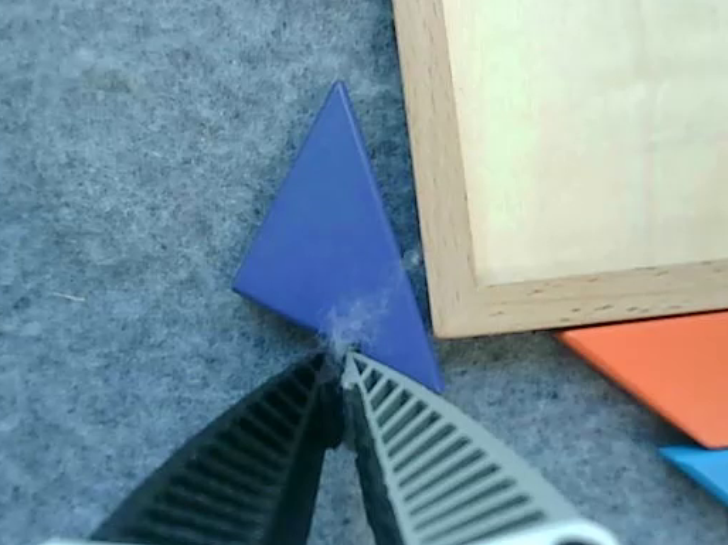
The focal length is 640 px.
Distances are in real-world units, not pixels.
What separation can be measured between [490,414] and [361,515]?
0.106 ft

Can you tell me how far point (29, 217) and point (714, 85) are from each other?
0.141 meters

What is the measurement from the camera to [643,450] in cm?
12.3

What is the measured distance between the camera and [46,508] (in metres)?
0.131

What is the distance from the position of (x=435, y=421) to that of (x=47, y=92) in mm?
106

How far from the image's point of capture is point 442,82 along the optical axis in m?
0.126

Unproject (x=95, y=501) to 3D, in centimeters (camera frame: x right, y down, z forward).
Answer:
(-5.4, 4.6, 13.1)

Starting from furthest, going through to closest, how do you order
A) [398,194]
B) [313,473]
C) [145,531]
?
[398,194] > [313,473] > [145,531]

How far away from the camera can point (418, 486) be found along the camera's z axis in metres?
0.088

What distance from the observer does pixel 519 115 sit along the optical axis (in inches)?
4.88

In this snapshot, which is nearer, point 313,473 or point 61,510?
point 313,473

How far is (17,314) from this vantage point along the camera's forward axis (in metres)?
0.135

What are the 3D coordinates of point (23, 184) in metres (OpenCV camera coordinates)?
(-0.072, -0.019, 0.137)

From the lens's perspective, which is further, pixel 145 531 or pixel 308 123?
pixel 308 123

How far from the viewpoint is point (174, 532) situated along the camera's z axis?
0.082 m

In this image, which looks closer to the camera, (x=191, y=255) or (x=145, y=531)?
(x=145, y=531)

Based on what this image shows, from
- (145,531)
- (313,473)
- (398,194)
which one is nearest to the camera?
(145,531)

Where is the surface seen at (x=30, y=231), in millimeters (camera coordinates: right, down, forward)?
(-70, -9, 136)

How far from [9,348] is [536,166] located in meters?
0.113

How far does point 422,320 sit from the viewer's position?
0.120m

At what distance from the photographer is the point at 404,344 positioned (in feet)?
0.393

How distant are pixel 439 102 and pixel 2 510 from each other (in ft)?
0.396

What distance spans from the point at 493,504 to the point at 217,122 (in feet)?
0.305
